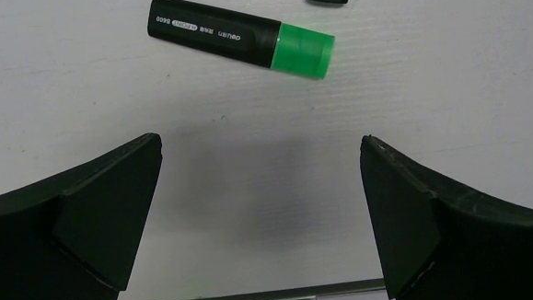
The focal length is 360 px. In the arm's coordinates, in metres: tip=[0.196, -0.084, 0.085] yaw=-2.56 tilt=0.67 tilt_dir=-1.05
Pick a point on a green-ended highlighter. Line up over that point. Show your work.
Green-ended highlighter: at (270, 43)
Where the gripper would land: (258, 102)
Offset right in the image: about 0.006 m
Offset up in the image: about 0.037 m
Image right, in the arm's axes = (cos(yaw), sin(yaw)) = (cos(-2.56), sin(-2.56)) = (-0.836, -0.549)
Image up, in the arm's axes = (-sin(yaw), cos(yaw)) = (0.549, -0.836)
Move = offset right * image right + offset up * image up = 0.006 * (-0.836, -0.549) + 0.037 * (0.549, -0.836) = (0.015, -0.034) m
Target = tip + move = (0.196, -0.084) + (0.015, -0.034) = (0.211, -0.118) m
Distance to move = sqrt(0.015^2 + (-0.034)^2) = 0.037 m
Lined up before the move (within 0.02 m)? 0.037 >= 0.02, so no
